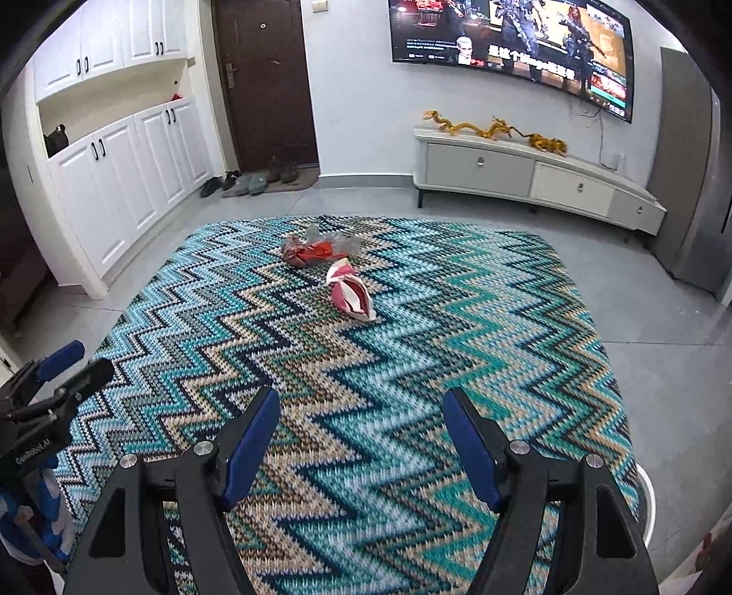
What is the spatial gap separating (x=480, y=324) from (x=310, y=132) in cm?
220.6

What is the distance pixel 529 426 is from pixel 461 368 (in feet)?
0.236

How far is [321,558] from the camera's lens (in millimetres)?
121

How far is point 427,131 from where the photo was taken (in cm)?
119.4

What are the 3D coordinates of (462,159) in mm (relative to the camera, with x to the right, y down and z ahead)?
(494, -779, 1160)

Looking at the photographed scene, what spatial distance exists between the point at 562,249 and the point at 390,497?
1.480 meters

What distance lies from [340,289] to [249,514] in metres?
0.191

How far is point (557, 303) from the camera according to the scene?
247mm

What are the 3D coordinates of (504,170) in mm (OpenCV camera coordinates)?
(727, -752, 1156)

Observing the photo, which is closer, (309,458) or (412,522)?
(412,522)

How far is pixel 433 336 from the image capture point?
234 mm

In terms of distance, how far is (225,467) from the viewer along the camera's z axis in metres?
0.066

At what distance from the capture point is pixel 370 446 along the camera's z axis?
0.173m

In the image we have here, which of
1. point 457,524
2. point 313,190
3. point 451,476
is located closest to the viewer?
point 457,524

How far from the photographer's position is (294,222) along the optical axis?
395mm

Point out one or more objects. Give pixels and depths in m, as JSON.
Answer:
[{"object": "zigzag rug", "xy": [366, 366], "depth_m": 0.218}, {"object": "white TV stand", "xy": [535, 174], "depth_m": 1.124}]

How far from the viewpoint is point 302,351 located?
23.3cm

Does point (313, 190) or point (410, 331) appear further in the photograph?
point (313, 190)
